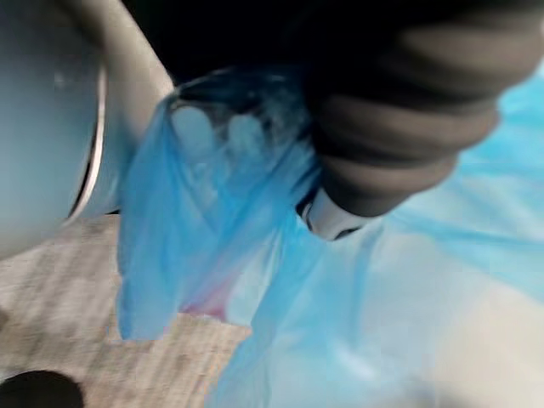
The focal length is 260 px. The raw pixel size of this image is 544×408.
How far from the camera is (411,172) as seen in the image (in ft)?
0.20

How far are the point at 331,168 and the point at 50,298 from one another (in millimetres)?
594

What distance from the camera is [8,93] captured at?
0.270 feet

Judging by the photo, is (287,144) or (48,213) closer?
(287,144)

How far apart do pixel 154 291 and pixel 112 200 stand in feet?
0.14

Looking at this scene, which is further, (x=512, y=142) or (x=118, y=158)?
(x=512, y=142)

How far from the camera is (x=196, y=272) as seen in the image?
0.378 feet

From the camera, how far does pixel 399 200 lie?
0.07 metres

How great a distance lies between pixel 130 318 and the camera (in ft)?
0.43

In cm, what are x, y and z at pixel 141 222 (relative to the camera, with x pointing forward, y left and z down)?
(10.0, 5.4, 0.4)

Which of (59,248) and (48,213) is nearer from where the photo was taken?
(48,213)

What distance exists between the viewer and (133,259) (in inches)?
4.22

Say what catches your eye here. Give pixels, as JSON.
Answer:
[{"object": "blue film", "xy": [204, 222]}]

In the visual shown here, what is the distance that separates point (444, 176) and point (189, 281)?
106 mm

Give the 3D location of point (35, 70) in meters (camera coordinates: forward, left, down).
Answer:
(0.087, 0.084, -0.048)

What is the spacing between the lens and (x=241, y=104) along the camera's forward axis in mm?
78

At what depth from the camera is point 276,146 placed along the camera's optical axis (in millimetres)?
84

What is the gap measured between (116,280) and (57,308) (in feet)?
0.33
